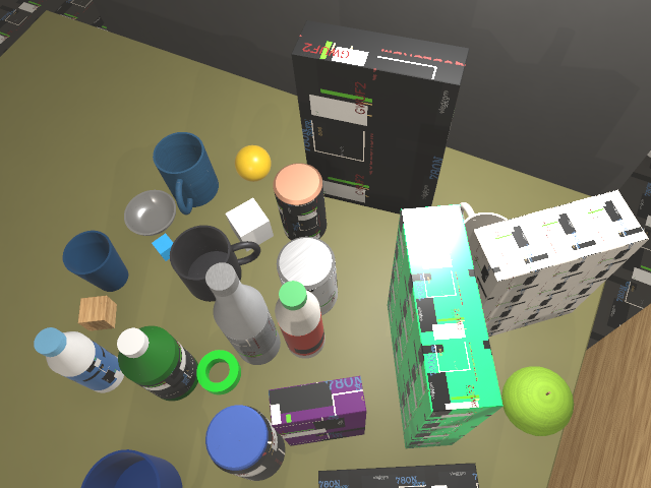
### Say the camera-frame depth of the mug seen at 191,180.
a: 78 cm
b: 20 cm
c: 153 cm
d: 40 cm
a: 78 cm

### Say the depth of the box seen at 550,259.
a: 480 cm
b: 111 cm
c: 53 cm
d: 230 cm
c: 53 cm

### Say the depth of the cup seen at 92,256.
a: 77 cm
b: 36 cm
a: 77 cm

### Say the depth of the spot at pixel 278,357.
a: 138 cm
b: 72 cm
b: 72 cm

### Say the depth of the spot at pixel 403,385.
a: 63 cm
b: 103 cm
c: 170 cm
a: 63 cm

